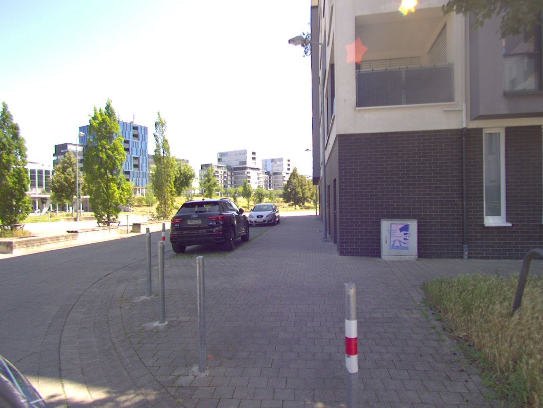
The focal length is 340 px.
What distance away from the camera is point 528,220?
7630 mm

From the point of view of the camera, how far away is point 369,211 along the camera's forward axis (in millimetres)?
8289

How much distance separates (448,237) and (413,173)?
1.69 m

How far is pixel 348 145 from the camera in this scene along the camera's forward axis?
8.41 m

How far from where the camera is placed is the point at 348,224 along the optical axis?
835 centimetres

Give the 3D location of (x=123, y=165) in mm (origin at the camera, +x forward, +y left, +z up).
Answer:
(18825, 8189, 2062)

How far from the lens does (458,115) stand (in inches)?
311

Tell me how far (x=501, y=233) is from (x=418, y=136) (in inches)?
114

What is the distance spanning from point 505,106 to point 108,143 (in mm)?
17838

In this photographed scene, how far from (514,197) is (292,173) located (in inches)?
2260

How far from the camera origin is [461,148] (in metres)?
7.90

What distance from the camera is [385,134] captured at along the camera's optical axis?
8251 millimetres

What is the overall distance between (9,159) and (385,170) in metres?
19.1

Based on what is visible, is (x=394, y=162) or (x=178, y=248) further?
(x=178, y=248)

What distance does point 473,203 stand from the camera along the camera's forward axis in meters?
7.82

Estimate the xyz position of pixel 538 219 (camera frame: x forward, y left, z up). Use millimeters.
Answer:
(7592, -6080, -345)

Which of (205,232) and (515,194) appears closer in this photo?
(515,194)

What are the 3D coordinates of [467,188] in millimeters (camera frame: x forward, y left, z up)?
(7820, -4576, 346)

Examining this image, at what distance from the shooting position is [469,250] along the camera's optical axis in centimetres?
773

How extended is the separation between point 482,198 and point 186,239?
759 centimetres

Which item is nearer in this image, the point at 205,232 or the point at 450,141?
the point at 450,141
